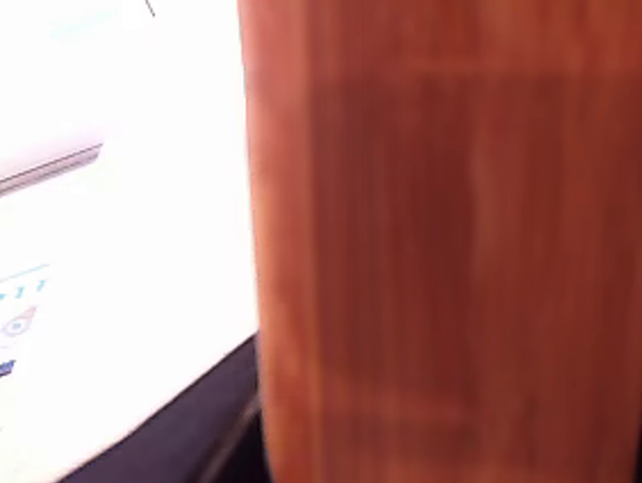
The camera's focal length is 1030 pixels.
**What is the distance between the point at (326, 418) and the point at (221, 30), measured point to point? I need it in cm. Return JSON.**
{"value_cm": 62.1}

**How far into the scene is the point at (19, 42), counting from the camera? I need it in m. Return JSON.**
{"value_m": 2.972}

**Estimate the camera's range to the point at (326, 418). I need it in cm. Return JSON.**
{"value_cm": 9.1}

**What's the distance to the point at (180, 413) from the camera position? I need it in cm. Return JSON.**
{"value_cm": 10.5}

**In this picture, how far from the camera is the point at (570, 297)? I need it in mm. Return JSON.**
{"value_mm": 83}

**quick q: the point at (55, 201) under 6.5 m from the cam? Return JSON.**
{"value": true}

